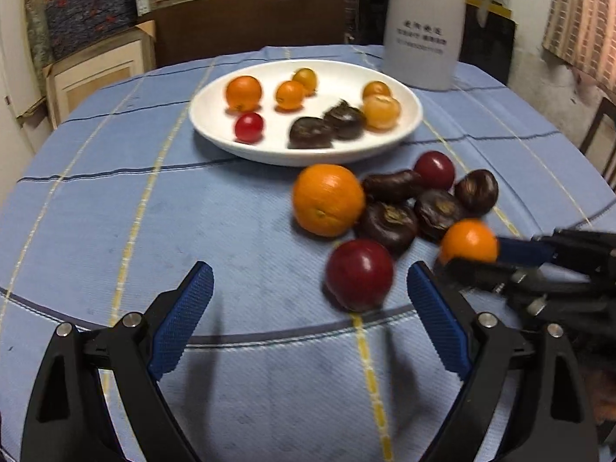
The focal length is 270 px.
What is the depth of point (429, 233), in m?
0.178
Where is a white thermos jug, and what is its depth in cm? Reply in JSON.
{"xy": [426, 15], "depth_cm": 32.2}
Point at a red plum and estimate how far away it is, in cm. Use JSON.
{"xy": [359, 275], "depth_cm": 13.0}
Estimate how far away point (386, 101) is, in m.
0.258
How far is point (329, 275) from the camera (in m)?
0.138
